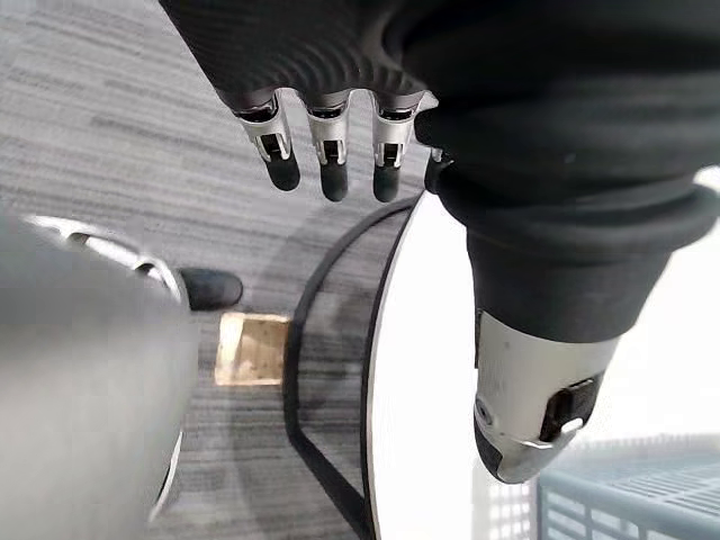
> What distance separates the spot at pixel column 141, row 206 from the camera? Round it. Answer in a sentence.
The camera's distance to the spot at pixel column 141, row 206 comes out to 20 inches.
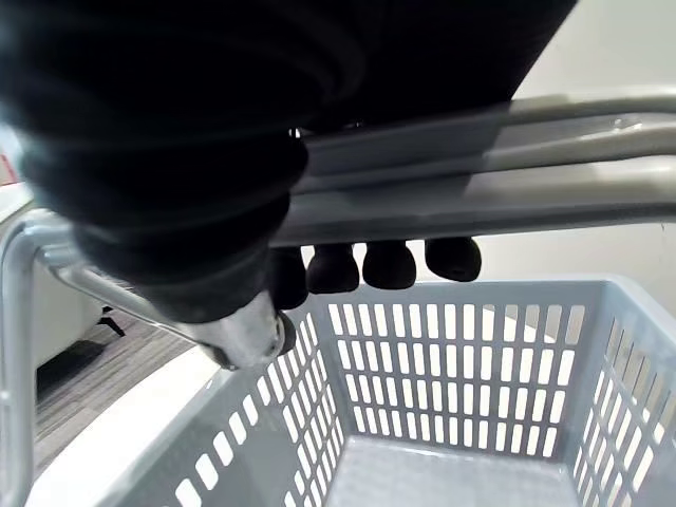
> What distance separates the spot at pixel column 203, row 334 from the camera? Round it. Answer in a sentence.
The camera's distance to the spot at pixel column 203, row 334 comes out to 3 inches.
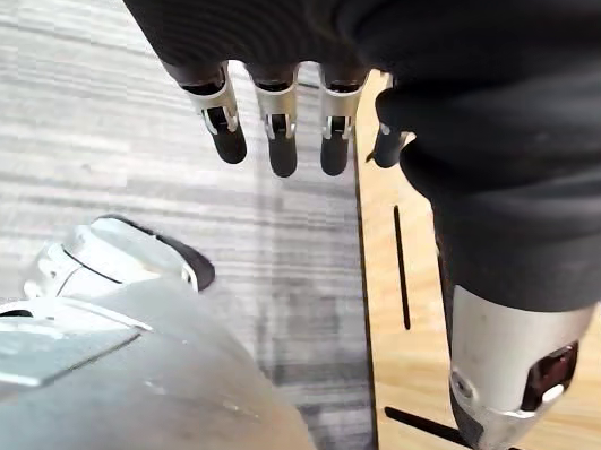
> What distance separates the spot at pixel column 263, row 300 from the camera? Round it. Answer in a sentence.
The camera's distance to the spot at pixel column 263, row 300 comes out to 24 inches.
